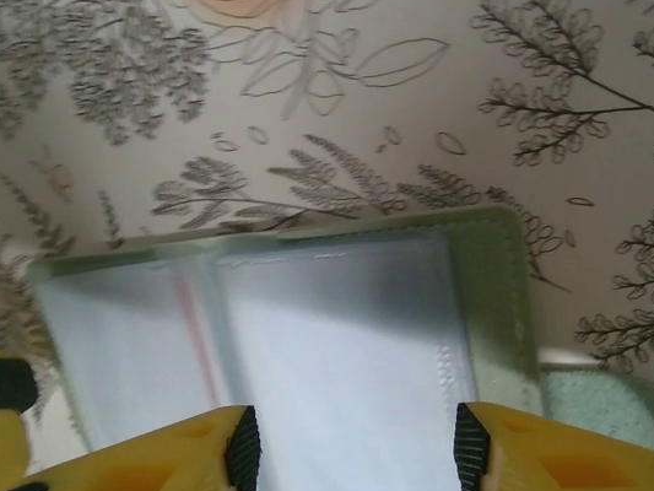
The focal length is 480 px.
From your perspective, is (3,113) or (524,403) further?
(3,113)

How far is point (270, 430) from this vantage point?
0.147 meters

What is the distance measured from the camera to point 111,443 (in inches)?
7.04

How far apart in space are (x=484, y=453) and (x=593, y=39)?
3.05 inches

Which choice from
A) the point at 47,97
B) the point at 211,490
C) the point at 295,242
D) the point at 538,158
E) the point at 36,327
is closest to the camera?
the point at 211,490

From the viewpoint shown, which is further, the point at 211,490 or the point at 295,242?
the point at 295,242

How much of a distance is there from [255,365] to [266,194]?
0.052m

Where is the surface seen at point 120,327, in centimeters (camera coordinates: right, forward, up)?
(-6.6, 15.8, -2.6)

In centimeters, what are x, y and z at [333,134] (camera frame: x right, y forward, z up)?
(0.2, 11.3, 2.6)

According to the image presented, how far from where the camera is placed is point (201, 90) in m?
0.123

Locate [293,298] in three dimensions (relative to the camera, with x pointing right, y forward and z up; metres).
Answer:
(-0.009, 0.129, -0.014)

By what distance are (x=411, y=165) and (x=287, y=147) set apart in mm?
31

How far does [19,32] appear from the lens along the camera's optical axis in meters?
0.142

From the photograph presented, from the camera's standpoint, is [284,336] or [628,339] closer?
[628,339]

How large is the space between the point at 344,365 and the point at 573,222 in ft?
0.224

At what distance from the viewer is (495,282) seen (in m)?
0.107

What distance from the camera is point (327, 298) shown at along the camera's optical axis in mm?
125

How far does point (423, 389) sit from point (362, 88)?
0.075 metres

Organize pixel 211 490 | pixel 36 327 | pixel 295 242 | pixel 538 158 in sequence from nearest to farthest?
pixel 211 490 → pixel 538 158 → pixel 295 242 → pixel 36 327

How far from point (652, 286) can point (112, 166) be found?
142 mm

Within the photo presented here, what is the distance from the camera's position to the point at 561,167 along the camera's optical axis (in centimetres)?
9.6

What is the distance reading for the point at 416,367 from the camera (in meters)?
0.121

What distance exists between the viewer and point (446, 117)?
0.102 m
